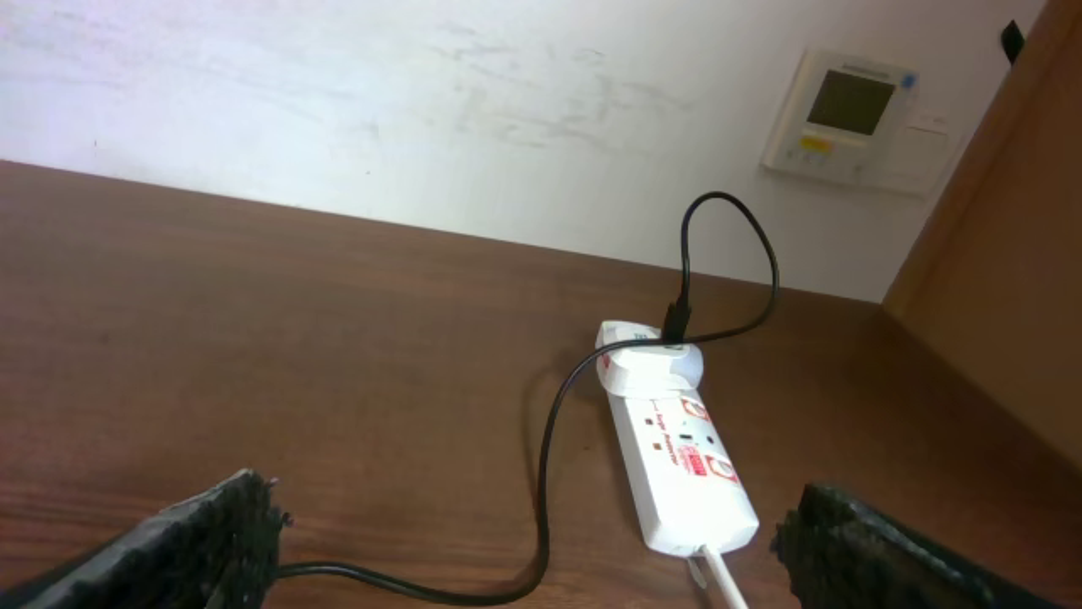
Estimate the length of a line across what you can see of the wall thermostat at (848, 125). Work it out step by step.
Physical span ≈ 13.0 cm
Edge pixels: (838, 181), (862, 58)
Span in the image = √((862 - 838)² + (181 - 58)²) = 125 px
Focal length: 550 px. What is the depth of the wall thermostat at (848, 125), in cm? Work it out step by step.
Depth = focal length · physical span / span in the image = 550 · 13.0 / 125 = 57.2 cm
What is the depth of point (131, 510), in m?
0.26
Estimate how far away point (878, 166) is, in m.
0.63
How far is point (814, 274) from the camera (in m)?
0.69
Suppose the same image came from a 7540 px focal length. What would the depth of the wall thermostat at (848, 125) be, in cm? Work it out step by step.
Depth = focal length · physical span / span in the image = 7540 · 13.0 / 125 = 784.2 cm
